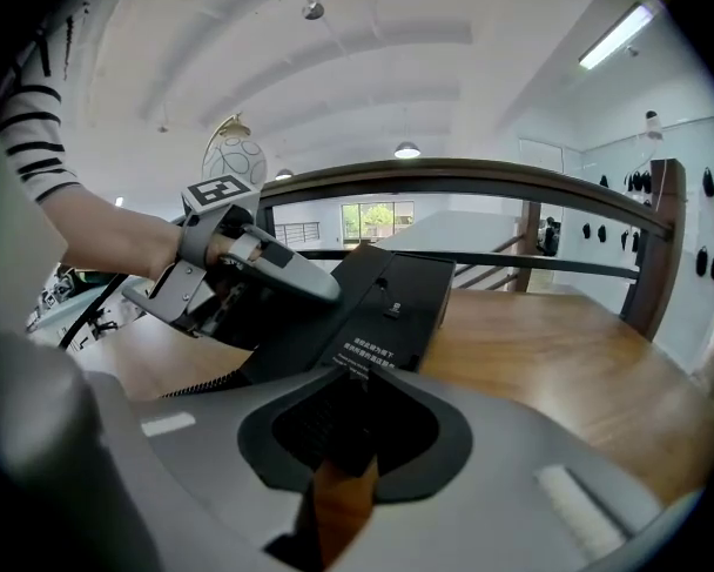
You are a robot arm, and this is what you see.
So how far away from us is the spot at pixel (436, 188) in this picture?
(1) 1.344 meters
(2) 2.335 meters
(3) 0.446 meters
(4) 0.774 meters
3

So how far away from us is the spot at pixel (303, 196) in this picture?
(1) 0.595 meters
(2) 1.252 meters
1

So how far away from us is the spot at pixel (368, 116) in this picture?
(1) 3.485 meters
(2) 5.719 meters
1

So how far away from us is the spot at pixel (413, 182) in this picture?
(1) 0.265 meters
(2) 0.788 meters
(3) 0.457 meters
3

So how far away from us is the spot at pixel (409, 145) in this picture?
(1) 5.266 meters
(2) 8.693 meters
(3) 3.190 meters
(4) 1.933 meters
3

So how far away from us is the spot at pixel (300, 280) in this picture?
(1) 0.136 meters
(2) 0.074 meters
1

